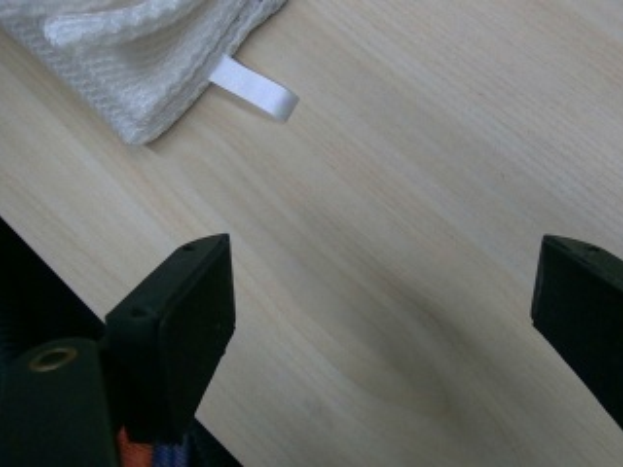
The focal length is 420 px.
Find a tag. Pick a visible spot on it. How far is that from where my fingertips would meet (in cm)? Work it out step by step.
Where the fingertips would meet: pixel (379, 257), depth ≈ 11.2 cm
Tag: pixel (256, 90), depth ≈ 15.1 cm
Forward = object depth - fingertip depth = 15.1 - 11.2 = 3.9 cm
Right of the fingertips ≈ -4.1 cm
Down from the fingertips ≈ -5.8 cm
Straight-line distance = sqrt(forward^2 + right^2 + down^2) = sqrt(3.9^2 + (-4.1)^2 + (-5.8)^2) = 8.1 cm
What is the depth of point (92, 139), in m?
0.16
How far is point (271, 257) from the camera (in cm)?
14.8
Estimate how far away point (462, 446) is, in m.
0.14
